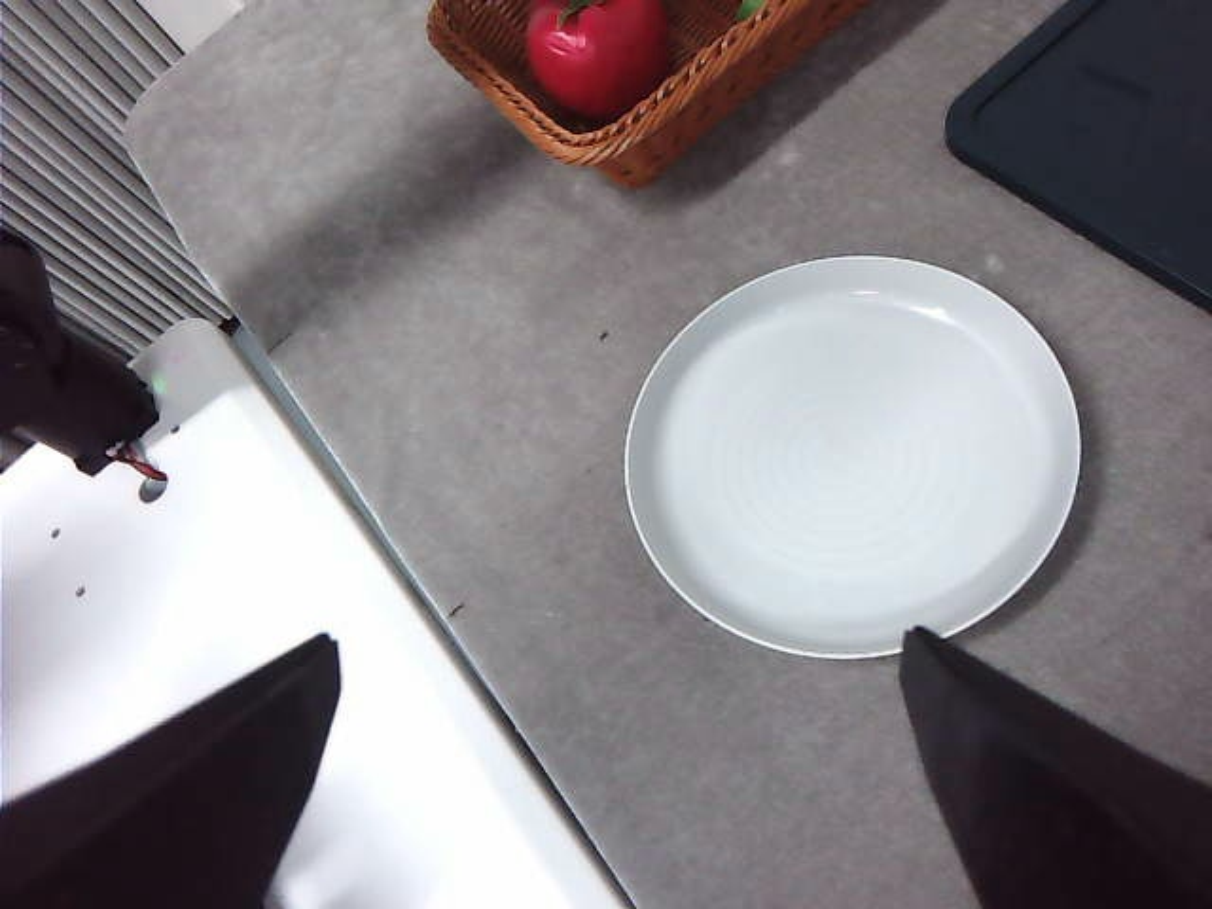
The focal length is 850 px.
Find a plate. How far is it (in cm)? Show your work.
Position in the image: (853, 457)
Edge pixels: (625, 457), (1080, 457)
Size in pixels = 1080 - 625 = 455 px
Physical size ≈ 18.7 cm
Distance from the camera = focal length · physical size / size in pixels = 850 · 18.7 / 455 = 34.9 cm
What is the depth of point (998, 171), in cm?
40.2
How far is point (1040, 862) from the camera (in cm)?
8.9
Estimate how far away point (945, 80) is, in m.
0.442
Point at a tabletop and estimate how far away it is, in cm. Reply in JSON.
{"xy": [476, 341], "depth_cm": 47.6}
